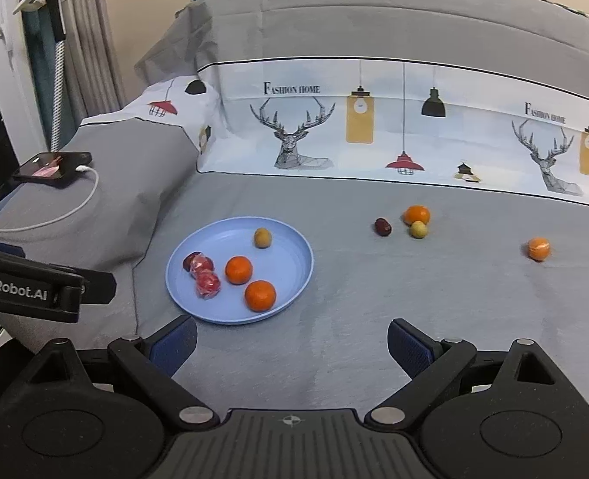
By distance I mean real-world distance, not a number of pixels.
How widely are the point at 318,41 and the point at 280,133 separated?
23.8 cm

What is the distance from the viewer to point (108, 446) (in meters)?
0.042

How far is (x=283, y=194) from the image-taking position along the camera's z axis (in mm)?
606

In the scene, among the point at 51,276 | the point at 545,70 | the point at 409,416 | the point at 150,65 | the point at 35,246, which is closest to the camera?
the point at 409,416

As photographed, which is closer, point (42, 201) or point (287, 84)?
point (42, 201)

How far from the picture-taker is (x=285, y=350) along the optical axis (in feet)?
1.151

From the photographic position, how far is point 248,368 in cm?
33.4

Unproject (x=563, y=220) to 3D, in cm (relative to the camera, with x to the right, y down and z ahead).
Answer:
(53.8, -4.0, 48.6)

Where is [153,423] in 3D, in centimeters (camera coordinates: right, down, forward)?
(-2.7, 3.5, 5.1)

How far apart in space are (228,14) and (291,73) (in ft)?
0.728

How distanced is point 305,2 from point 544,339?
0.782 meters

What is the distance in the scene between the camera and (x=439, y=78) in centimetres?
61.6

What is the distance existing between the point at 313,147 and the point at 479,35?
1.589ft

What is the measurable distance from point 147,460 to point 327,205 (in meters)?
0.543

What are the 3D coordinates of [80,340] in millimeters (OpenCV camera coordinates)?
(-243, 113, 300)

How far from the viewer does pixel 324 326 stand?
0.375m

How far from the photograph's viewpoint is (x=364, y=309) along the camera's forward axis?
39.0cm

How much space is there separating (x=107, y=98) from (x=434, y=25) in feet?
3.372

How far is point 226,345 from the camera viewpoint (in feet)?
1.174

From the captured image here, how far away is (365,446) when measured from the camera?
0.048m

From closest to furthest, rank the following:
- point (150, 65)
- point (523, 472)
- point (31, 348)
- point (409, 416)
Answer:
point (523, 472) < point (409, 416) < point (31, 348) < point (150, 65)

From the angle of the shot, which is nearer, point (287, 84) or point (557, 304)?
point (557, 304)
